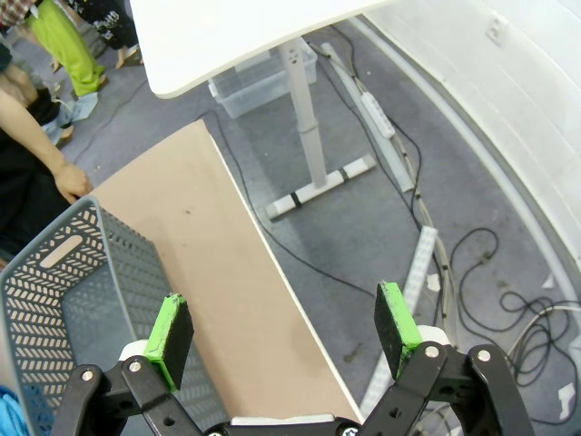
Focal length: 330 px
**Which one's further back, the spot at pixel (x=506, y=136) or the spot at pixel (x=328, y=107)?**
The spot at pixel (x=328, y=107)

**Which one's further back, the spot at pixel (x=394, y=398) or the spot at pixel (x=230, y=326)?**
The spot at pixel (x=230, y=326)

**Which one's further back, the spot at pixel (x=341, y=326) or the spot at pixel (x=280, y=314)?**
The spot at pixel (x=341, y=326)

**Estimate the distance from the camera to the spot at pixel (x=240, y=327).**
Approximately 0.395 metres

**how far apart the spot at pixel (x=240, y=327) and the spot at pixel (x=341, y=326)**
Approximately 0.918 metres

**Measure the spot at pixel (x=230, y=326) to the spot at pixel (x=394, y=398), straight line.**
Approximately 0.347 metres

